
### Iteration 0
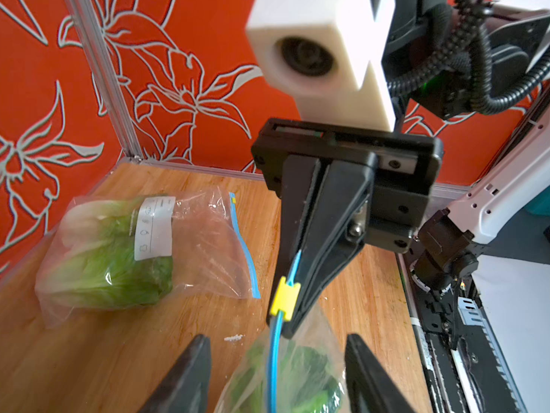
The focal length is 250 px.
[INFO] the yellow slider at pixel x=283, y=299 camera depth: 10.7 centimetres
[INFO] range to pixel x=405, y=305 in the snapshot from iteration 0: 44.9 centimetres

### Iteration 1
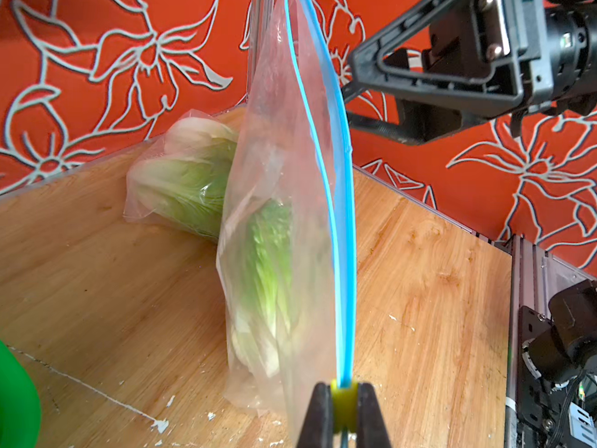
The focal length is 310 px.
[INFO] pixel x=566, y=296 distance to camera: 35.9 centimetres
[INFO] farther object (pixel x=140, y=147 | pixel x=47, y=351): pixel x=140, y=147

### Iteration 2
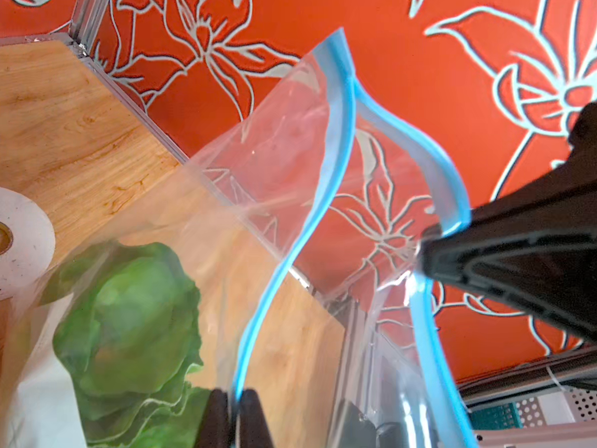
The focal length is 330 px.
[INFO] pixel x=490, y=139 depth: 54.0 centimetres

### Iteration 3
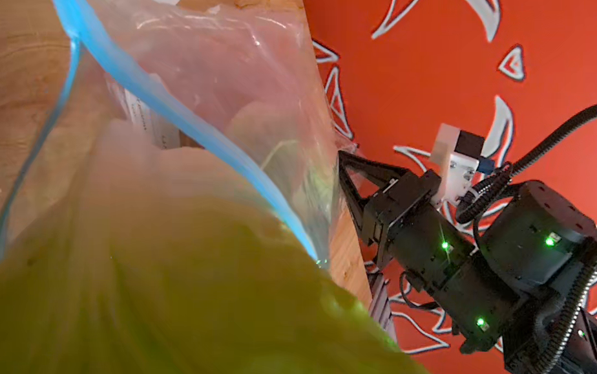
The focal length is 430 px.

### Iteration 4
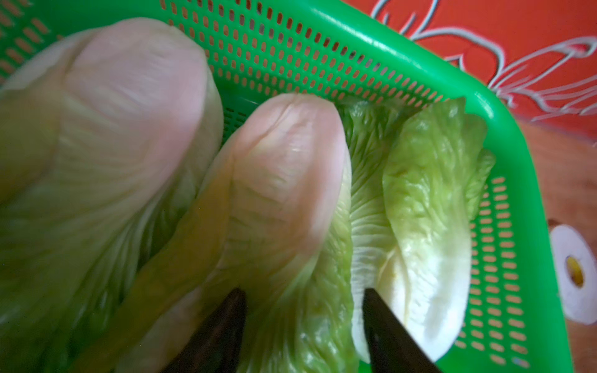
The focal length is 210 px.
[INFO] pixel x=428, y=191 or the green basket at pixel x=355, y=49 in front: pixel x=428, y=191
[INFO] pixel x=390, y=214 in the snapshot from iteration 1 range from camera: 60.5 centimetres
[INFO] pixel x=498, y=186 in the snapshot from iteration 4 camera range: 18.3 centimetres
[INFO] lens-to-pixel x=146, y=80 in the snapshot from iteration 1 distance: 59.8 centimetres
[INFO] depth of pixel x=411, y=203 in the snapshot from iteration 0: 13.9 centimetres
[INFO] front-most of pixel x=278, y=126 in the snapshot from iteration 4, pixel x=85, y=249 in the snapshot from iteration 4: pixel x=85, y=249 in the snapshot from iteration 4
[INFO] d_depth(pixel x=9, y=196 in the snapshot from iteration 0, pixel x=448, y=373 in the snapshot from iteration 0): 9.1 centimetres
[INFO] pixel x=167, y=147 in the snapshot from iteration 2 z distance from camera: 60.1 centimetres
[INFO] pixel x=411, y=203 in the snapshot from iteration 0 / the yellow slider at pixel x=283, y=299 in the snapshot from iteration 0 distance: 8.8 centimetres
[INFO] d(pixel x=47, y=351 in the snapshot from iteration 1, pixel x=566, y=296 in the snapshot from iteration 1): 61.3 centimetres
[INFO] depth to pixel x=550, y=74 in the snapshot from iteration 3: 57.8 centimetres
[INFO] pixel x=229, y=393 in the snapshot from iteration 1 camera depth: 34.0 centimetres
